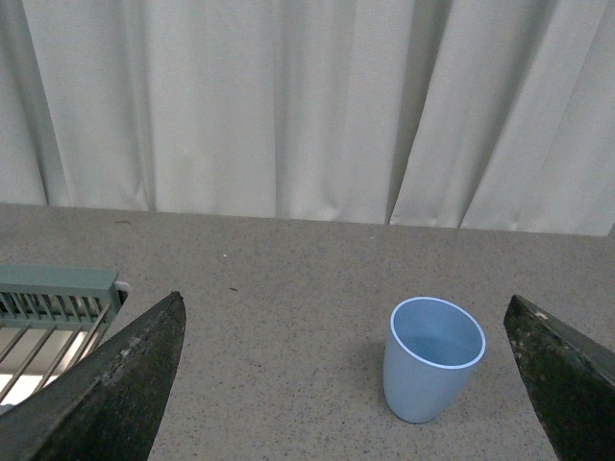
the blue cup width, estimated ... 72 millimetres
closer one (the blue cup, the pale green rack) ... the blue cup
max dimension of the blue cup ... 114 millimetres
